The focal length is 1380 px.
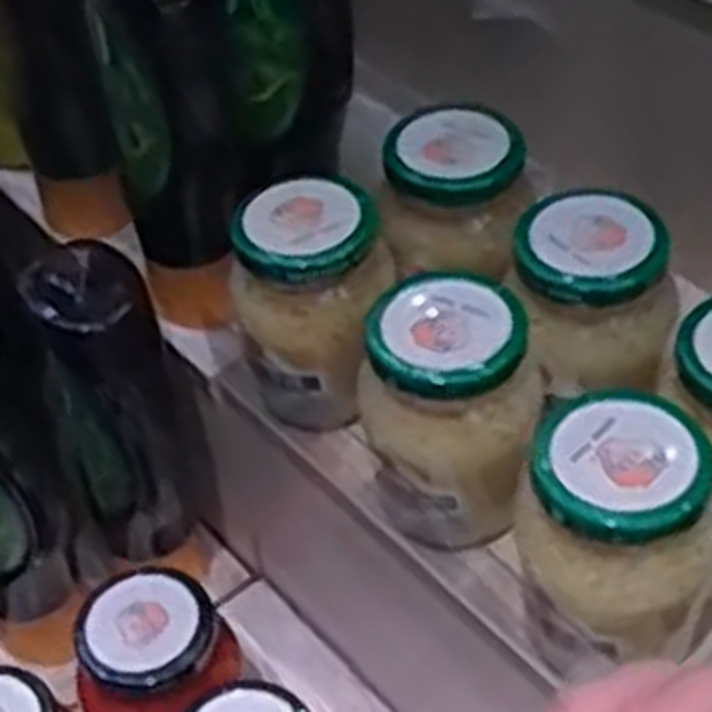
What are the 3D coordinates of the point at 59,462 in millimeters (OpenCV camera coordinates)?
(-139, 49, 649)

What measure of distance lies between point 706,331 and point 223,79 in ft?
0.75

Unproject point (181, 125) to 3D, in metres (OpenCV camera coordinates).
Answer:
(-0.072, -0.095, 0.563)

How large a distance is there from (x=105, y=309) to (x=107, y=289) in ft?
0.05

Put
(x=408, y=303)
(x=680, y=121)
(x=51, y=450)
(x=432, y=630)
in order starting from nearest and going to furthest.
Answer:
(x=408, y=303), (x=680, y=121), (x=51, y=450), (x=432, y=630)

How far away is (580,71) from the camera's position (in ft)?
1.97

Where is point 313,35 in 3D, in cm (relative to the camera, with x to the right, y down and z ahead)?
(-1.8, -14.1, 59.8)

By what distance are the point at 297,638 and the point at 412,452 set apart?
0.22 m

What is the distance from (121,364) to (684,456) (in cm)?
26.8

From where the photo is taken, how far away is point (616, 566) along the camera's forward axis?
1.486 ft

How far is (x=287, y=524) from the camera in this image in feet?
2.44

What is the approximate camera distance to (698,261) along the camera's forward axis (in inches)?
23.98

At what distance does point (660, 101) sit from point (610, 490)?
0.21m

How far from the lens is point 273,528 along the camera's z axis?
74.4cm

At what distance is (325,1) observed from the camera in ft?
1.94

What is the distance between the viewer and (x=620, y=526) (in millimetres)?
447

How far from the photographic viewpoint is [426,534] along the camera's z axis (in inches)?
22.07

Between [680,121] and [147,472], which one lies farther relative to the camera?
[147,472]

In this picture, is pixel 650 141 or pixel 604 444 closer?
pixel 604 444

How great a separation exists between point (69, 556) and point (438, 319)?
0.853 feet

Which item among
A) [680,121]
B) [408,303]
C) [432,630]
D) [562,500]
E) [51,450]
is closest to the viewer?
[562,500]

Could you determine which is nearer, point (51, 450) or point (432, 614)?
point (51, 450)

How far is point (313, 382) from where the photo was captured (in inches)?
22.95
